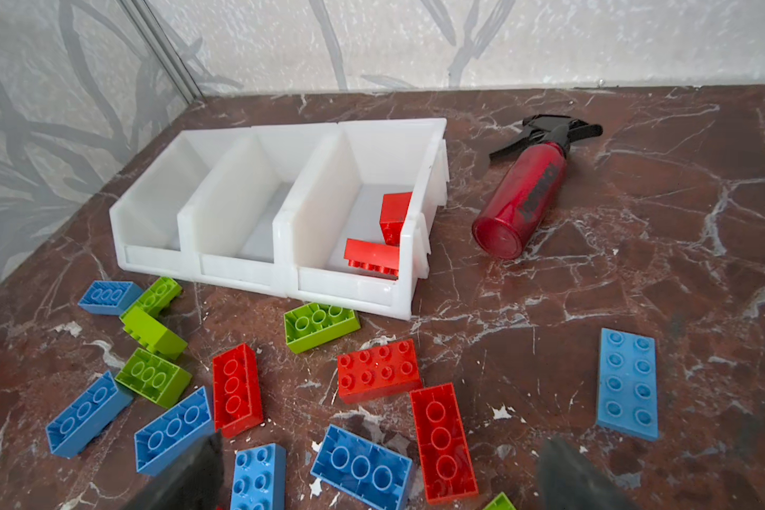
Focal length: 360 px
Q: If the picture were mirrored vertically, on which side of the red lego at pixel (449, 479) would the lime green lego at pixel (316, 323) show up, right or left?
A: left
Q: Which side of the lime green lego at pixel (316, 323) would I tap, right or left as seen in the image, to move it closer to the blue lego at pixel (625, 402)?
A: left
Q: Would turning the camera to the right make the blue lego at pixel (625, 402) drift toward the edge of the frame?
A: no
